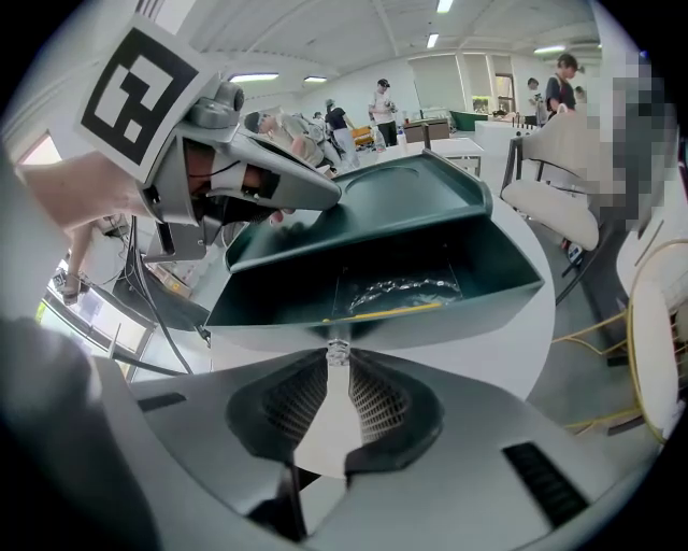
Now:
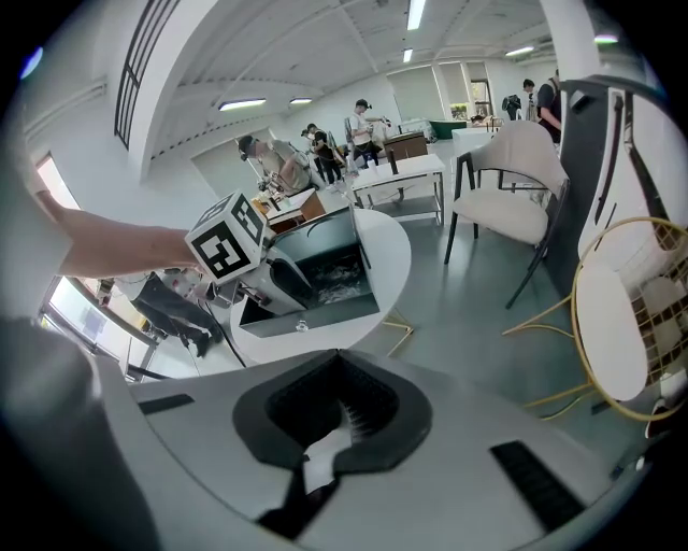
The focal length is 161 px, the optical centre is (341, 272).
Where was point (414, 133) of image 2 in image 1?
[437, 120]
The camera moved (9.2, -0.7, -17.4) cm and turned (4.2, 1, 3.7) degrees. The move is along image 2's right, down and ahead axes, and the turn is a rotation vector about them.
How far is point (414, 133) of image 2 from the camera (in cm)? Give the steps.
In image 1: (437, 120)
Lens distortion: too large to triangulate
Depth by eye: about 221.4 cm
